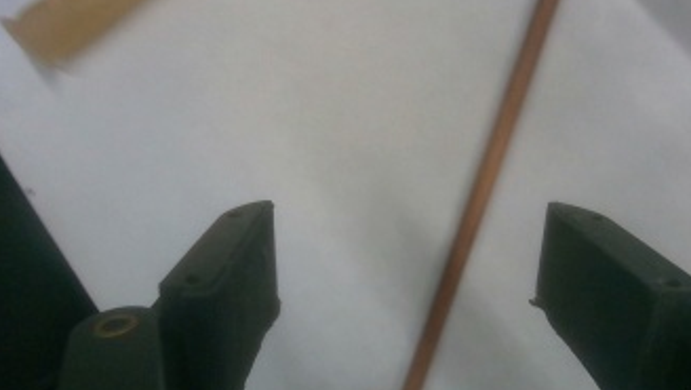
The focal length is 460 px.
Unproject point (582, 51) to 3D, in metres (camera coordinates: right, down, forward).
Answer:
(0.086, -0.052, 0.161)

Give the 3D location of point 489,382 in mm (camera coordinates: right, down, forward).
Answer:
(47, 61, 146)

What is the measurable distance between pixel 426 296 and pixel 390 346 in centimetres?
2.0

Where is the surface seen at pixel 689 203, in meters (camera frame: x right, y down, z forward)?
(0.117, 0.003, 0.149)

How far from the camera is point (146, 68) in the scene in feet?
0.570

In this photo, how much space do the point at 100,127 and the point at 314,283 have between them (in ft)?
0.320

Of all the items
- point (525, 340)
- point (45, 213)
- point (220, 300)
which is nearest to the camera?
point (220, 300)

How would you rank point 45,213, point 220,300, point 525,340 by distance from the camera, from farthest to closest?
point 45,213
point 525,340
point 220,300

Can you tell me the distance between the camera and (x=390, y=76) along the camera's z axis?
0.166 meters

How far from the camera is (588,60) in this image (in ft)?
0.527

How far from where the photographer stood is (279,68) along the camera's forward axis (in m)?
0.170

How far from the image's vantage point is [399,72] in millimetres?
166

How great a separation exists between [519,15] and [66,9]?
16.1cm

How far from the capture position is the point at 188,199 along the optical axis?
0.538 ft

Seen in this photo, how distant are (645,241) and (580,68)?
0.064 m

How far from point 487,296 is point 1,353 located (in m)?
0.180

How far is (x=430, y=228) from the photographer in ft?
0.511

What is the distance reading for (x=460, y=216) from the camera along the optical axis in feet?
0.510

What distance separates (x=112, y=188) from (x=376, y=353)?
0.358ft

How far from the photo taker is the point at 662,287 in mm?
64

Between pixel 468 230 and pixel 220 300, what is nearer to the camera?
pixel 220 300

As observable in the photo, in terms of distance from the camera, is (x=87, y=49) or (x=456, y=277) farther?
(x=87, y=49)

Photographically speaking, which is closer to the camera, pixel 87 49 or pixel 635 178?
pixel 635 178
